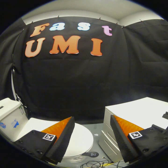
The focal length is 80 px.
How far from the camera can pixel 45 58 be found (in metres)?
0.902

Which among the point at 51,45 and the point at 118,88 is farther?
the point at 118,88

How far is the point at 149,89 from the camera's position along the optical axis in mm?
836

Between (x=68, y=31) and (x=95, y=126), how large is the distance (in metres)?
1.823

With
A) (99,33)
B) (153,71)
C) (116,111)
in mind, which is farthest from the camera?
(99,33)

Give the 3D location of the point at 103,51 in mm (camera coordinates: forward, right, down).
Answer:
(1009, 277, -560)

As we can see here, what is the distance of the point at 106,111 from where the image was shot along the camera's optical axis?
471mm

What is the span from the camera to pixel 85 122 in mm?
1189

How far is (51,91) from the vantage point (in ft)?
3.337

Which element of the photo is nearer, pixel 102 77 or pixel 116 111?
pixel 116 111

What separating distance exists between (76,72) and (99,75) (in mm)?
332

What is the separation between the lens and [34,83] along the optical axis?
96.1 cm

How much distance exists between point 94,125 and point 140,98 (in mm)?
961

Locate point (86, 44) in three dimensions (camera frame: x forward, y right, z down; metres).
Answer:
(0.951, 0.012, -0.643)

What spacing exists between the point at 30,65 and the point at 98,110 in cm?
133.9

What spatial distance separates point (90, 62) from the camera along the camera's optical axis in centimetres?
101.3

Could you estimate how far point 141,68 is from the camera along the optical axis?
3.013 feet
